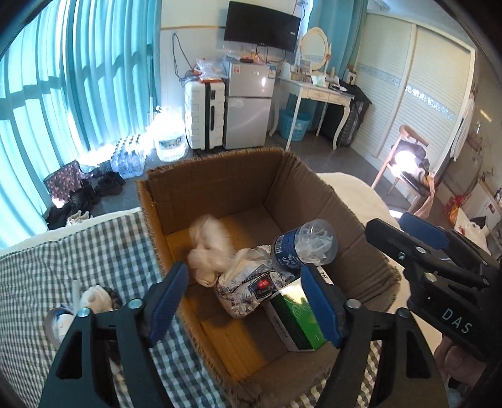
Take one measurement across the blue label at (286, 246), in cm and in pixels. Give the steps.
Real size ≈ 5.3 cm
Opposite edges: (284, 234), (291, 269)
Size in the image = sqrt((291 - 284)^2 + (269 - 234)^2) = 36 px
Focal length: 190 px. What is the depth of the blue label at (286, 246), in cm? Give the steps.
Distance = focal length * real size / size in the image = 190 * 5.3 / 36 = 28.0 cm
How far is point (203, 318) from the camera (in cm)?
24.7
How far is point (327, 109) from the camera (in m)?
1.941
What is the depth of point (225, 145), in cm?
163.1
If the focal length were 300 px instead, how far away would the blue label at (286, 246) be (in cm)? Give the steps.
Distance = focal length * real size / size in the image = 300 * 5.3 / 36 = 44.2 cm
